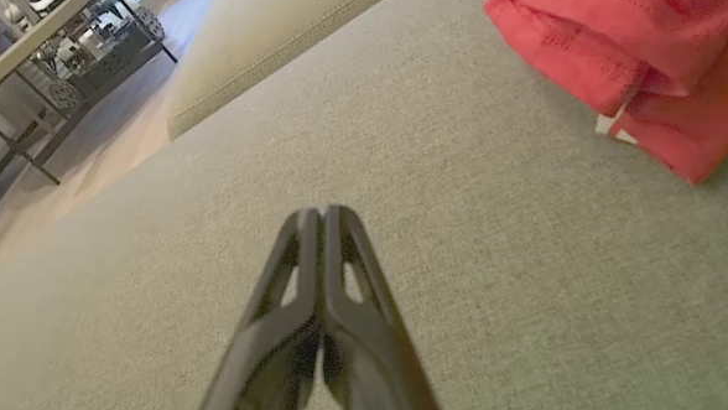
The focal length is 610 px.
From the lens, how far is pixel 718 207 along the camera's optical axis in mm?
195

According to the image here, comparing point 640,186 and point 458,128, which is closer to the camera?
point 640,186

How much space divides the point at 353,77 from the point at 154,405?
0.729ft

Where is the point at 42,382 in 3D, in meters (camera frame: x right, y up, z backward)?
(-0.192, -0.106, -0.355)

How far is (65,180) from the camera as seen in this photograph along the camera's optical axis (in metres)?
2.183

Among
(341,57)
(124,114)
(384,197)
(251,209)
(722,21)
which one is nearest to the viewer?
(722,21)

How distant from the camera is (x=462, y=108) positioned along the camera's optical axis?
0.292 metres

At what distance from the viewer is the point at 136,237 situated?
1.359ft

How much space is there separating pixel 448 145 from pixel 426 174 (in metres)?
0.017

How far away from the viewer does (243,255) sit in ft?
1.043

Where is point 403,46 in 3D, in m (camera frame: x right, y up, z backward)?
(0.024, 0.098, -0.376)

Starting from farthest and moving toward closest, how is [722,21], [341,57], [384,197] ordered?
1. [341,57]
2. [384,197]
3. [722,21]

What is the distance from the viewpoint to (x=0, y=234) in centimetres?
220.5

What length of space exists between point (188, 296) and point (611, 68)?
0.232m

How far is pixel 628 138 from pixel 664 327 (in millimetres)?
72

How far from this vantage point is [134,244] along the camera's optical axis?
0.411 meters

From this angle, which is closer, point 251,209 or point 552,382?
point 552,382

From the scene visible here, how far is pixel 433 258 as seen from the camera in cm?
24.3

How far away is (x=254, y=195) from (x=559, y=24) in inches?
7.76

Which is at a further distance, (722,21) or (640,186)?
(640,186)

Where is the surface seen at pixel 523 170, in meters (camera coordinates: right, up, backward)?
(0.062, 0.014, -0.246)

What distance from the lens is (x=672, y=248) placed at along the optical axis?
0.195 meters

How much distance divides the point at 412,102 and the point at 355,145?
0.123ft
